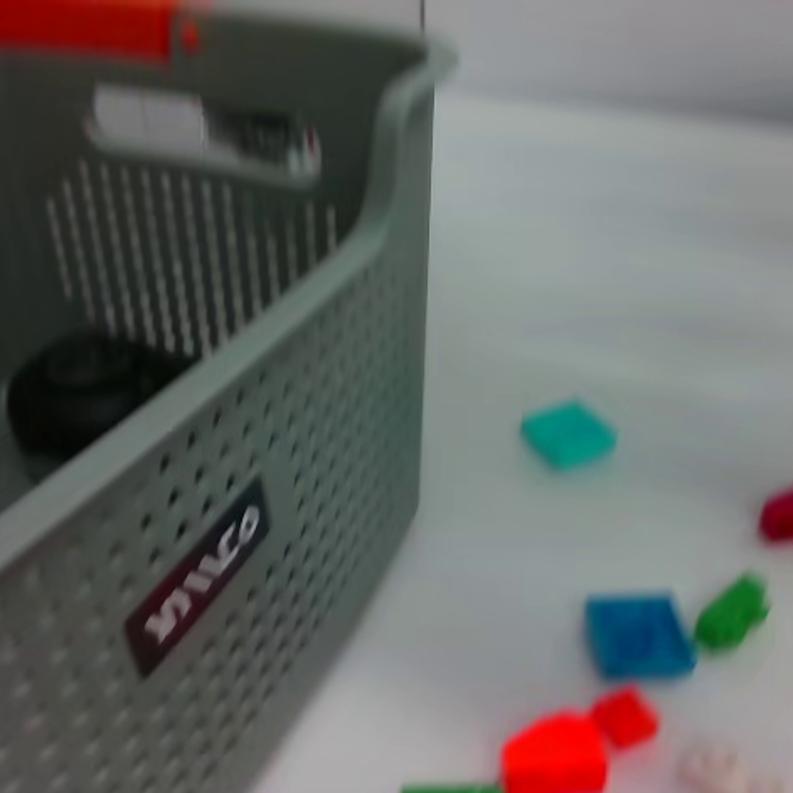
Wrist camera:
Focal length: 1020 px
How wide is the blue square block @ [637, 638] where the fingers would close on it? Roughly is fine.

Around 3 centimeters.

